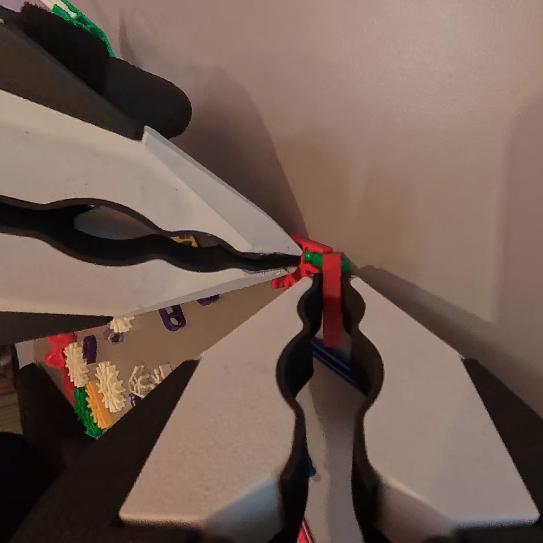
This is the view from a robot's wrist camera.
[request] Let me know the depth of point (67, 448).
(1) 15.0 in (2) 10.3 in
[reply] (1) 15.0 in
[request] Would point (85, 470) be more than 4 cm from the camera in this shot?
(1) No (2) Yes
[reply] (2) Yes
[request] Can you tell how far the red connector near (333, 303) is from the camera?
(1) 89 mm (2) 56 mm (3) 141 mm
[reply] (3) 141 mm
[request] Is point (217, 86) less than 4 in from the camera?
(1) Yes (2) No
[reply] (2) No
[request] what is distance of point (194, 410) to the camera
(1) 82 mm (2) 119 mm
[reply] (1) 82 mm
